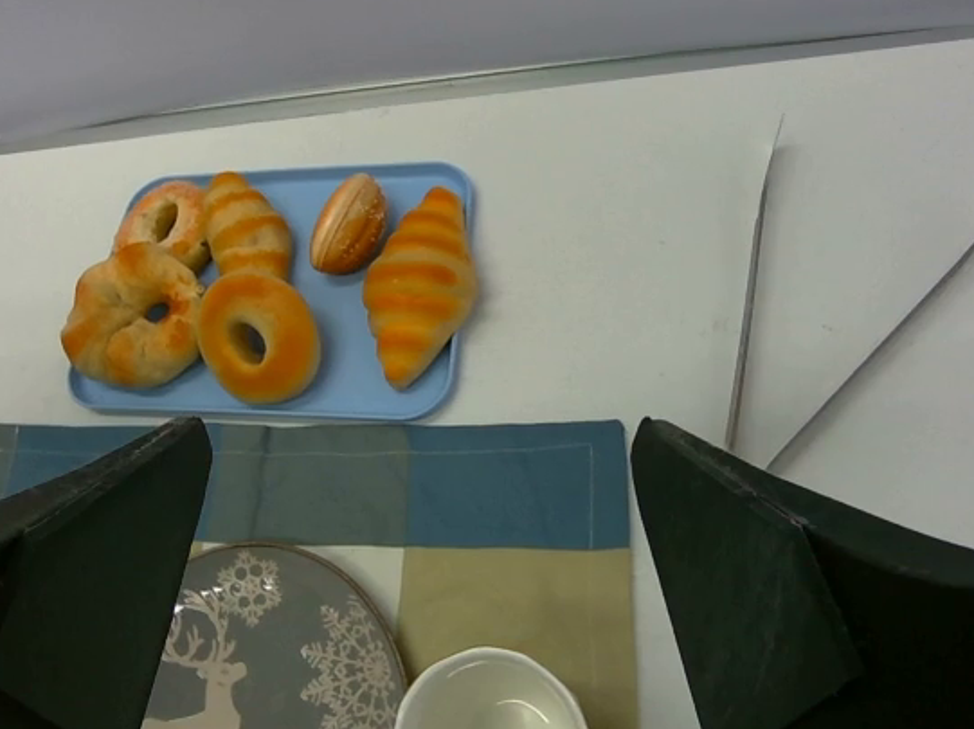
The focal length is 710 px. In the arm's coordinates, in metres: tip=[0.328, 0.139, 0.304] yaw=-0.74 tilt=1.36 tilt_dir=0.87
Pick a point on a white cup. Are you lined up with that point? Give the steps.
White cup: at (487, 706)
Going straight down, the gripper lands at: (530, 615)
Gap right in the picture ≈ -0.022 m
Gap up in the picture ≈ -0.047 m
Picture right, in the arm's axes = (cos(yaw), sin(yaw)) = (cos(-0.74), sin(-0.74)) = (0.738, -0.674)
Picture up, in the arm's axes = (-sin(yaw), cos(yaw)) = (0.674, 0.738)
Move = gap right · picture right + gap up · picture up = -0.022 · (0.738, -0.674) + (-0.047) · (0.674, 0.738) = (-0.048, -0.020) m
Target = tip + move = (0.328, 0.139) + (-0.048, -0.020) = (0.280, 0.119) m
Length of the move = √((-0.048)² + (-0.020)²) = 0.052 m
Lined up (within 0.02 m)? 0.052 ≥ 0.02, so no
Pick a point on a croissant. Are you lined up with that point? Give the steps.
Croissant: at (247, 233)
Going straight down, the gripper lands at: (530, 615)
Gap right in the picture ≈ -0.189 m
Gap up in the picture ≈ 0.270 m
Picture right, in the arm's axes = (cos(yaw), sin(yaw)) = (cos(-0.74), sin(-0.74)) = (0.738, -0.674)
Picture up, in the arm's axes = (-sin(yaw), cos(yaw)) = (0.674, 0.738)
Move = gap right · picture right + gap up · picture up = -0.189 · (0.738, -0.674) + 0.270 · (0.674, 0.738) = (0.042, 0.327) m
Target = tip + move = (0.328, 0.139) + (0.042, 0.327) = (0.370, 0.466) m
Length of the move = √(0.042² + 0.327²) = 0.330 m
Lined up (within 0.02 m)? 0.330 ≥ 0.02, so no
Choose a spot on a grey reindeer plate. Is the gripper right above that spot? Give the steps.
Grey reindeer plate: at (279, 674)
Going straight down, the gripper lands at: (530, 615)
Gap right in the picture ≈ -0.149 m
Gap up in the picture ≈ -0.029 m
Picture right, in the arm's axes = (cos(yaw), sin(yaw)) = (cos(-0.74), sin(-0.74)) = (0.738, -0.674)
Picture up, in the arm's axes = (-sin(yaw), cos(yaw)) = (0.674, 0.738)
Move = gap right · picture right + gap up · picture up = -0.149 · (0.738, -0.674) + (-0.029) · (0.674, 0.738) = (-0.130, 0.079) m
Target = tip + move = (0.328, 0.139) + (-0.130, 0.079) = (0.198, 0.218) m
Length of the move = √((-0.130)² + 0.079²) = 0.152 m
Lined up (within 0.02 m)? 0.152 ≥ 0.02, so no
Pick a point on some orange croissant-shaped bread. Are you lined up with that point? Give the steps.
Orange croissant-shaped bread: at (418, 296)
Going straight down, the gripper lands at: (530, 615)
Gap right in the picture ≈ -0.056 m
Gap up in the picture ≈ 0.194 m
Picture right, in the arm's axes = (cos(yaw), sin(yaw)) = (cos(-0.74), sin(-0.74)) = (0.738, -0.674)
Picture up, in the arm's axes = (-sin(yaw), cos(yaw)) = (0.674, 0.738)
Move = gap right · picture right + gap up · picture up = -0.056 · (0.738, -0.674) + 0.194 · (0.674, 0.738) = (0.089, 0.181) m
Target = tip + move = (0.328, 0.139) + (0.089, 0.181) = (0.417, 0.320) m
Length of the move = √(0.089² + 0.181²) = 0.202 m
Lined up (within 0.02 m)? 0.202 ≥ 0.02, so no
